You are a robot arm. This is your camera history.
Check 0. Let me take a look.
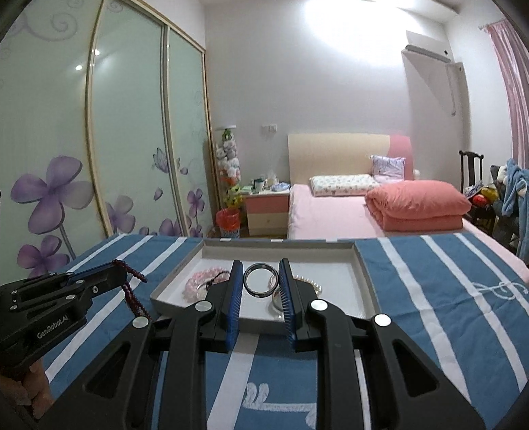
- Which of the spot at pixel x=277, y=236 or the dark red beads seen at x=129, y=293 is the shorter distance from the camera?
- the dark red beads seen at x=129, y=293
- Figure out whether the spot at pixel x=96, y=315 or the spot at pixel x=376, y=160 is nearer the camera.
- the spot at pixel x=96, y=315
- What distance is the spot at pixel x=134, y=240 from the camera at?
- approx. 553 millimetres
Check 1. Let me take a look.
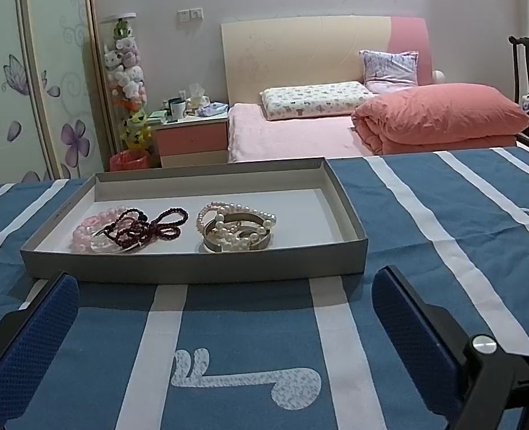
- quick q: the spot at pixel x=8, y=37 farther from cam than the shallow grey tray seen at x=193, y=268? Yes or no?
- yes
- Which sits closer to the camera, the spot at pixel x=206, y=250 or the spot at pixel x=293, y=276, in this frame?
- the spot at pixel x=293, y=276
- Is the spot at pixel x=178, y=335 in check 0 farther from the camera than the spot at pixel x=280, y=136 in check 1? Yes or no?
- no
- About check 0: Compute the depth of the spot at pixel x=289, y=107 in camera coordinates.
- approx. 2072 millimetres
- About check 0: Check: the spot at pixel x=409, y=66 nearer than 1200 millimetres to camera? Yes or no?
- no
